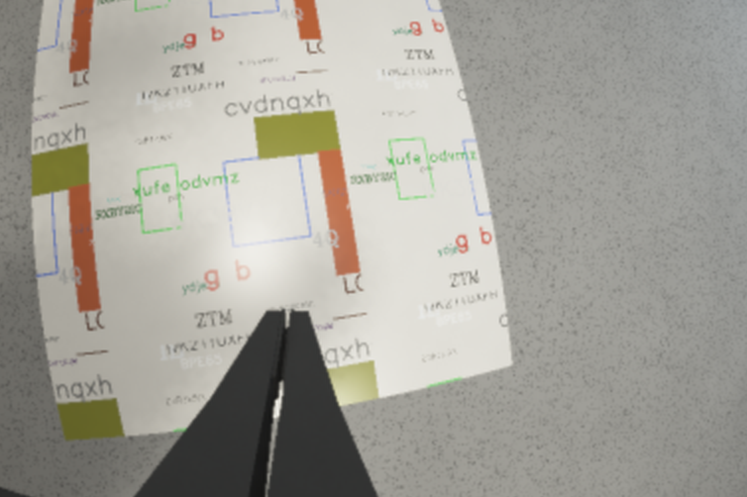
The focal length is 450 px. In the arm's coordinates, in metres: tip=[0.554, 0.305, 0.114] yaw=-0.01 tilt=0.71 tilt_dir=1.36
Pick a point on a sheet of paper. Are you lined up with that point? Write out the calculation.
Sheet of paper: pixel (250, 159)
Spot straight below the gripper: (273, 308)
Offset right in the picture ~ -0.013 m
Offset up in the picture ~ 0.063 m
Picture right, in the arm's axes = (cos(yaw), sin(yaw)) = (cos(-0.01), sin(-0.01)) = (1.000, -0.010)
Picture up, in the arm's axes = (-sin(yaw), cos(yaw)) = (0.010, 1.000)
Move = offset right * picture right + offset up * picture up = -0.013 * (1.000, -0.010) + 0.063 * (0.010, 1.000) = (-0.012, 0.063) m
Target = tip + move = (0.554, 0.305) + (-0.012, 0.063) = (0.542, 0.368) m
Length of the move = sqrt((-0.012)**2 + 0.063**2) = 0.064 m
Lined up (within 0.02 m)? 0.064 >= 0.02, so no
